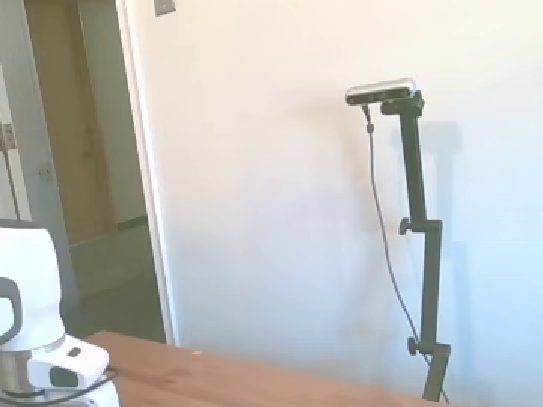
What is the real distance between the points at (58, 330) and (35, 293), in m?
0.057
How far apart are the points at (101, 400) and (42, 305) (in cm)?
12.0
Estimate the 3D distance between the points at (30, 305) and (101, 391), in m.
0.122
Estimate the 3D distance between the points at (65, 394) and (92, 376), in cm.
3.7
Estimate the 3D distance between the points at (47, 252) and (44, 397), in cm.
16.3
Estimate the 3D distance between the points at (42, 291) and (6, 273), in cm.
4.5
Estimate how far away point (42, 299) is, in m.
0.617
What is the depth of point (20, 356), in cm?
61.9
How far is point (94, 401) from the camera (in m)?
0.632
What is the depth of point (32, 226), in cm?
61.2
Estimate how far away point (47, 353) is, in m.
0.631
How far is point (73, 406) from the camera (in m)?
0.650
